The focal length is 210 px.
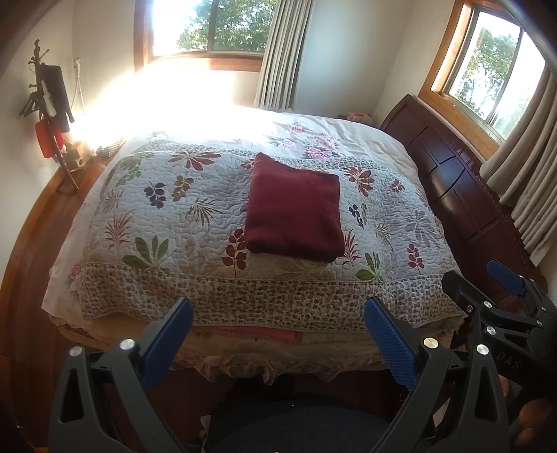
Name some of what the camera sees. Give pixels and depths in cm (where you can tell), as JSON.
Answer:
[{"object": "bed", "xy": [348, 129], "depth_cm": 135.4}, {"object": "dark red garment", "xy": [294, 213], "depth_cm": 48.6}, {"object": "quilt", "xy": [167, 223], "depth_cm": 46.8}, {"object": "coat stand", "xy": [49, 105]}, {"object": "dark wooden headboard", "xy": [463, 195]}]

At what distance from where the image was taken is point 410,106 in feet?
4.268

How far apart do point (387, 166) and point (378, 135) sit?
1.083 feet

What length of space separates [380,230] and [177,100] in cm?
215.2

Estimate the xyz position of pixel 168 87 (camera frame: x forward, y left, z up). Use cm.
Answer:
(152.8, 109.7, 147.6)

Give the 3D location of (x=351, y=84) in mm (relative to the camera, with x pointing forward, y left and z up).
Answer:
(1706, -748, 1567)

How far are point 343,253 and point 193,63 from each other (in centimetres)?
214.8

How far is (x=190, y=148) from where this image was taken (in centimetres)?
63.7

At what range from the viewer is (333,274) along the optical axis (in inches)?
19.73

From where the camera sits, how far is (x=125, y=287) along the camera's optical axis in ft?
1.335

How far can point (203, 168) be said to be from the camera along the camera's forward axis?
585mm

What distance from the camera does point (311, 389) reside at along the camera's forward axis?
889 millimetres

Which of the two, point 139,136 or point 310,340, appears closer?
point 310,340

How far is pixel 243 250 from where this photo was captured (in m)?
0.474

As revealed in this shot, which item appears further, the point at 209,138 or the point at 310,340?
the point at 209,138

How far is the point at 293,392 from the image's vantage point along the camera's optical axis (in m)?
0.892

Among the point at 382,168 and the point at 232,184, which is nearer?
the point at 232,184

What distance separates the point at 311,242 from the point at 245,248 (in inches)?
5.80
